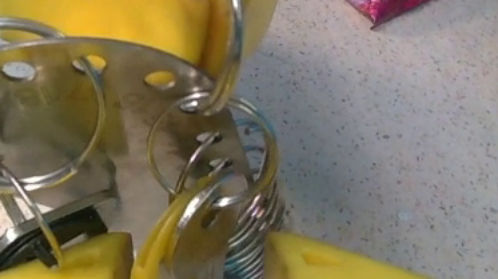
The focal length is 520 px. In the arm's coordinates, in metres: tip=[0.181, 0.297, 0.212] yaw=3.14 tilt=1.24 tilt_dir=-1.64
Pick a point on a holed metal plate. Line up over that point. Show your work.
Holed metal plate: at (50, 115)
Going straight down, the gripper lands at: (199, 259)
Gap right in the image: about -0.027 m
Gap up in the image: about 0.007 m
Image right, in the arm's axes = (cos(yaw), sin(yaw)) = (cos(3.14), sin(3.14)) = (-1.000, 0.002)
Image up, in the arm's axes = (-sin(yaw), cos(yaw)) = (-0.002, -1.000)
Move = gap right * image right + gap up * image up = -0.027 * (-1.000, 0.002) + 0.007 * (-0.002, -1.000) = (0.027, -0.007) m
Target = tip + move = (0.181, 0.297) + (0.027, -0.007) = (0.208, 0.290) m
Distance to move = sqrt(0.027^2 + (-0.007)^2) = 0.028 m
Lined up before the move (within 0.02 m)? 0.028 >= 0.02, so no
